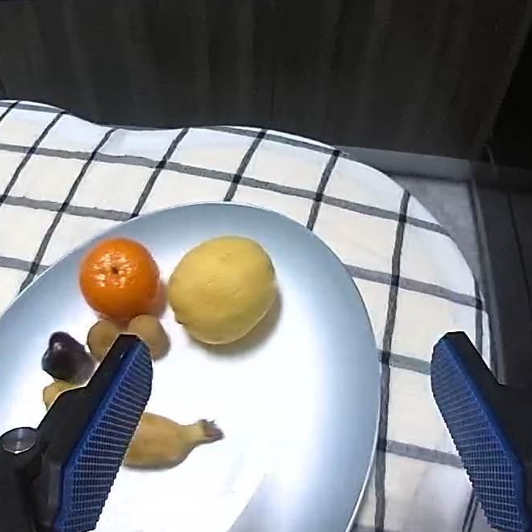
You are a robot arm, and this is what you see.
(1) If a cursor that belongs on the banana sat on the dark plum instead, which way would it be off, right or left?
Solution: left
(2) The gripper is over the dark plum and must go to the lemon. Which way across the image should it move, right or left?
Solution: right
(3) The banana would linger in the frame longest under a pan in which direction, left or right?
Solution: left
